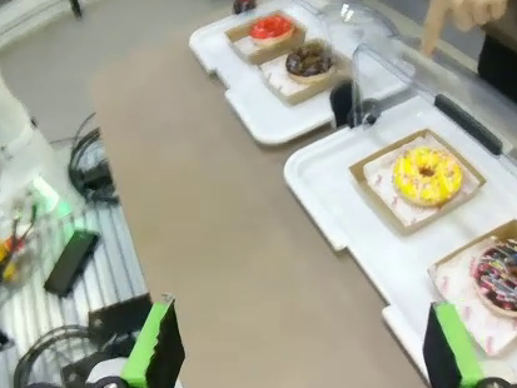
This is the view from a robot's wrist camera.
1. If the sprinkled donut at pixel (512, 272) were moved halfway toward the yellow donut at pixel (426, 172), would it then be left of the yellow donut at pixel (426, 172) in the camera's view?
no
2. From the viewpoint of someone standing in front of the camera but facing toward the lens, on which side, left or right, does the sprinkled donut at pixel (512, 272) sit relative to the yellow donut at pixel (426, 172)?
left
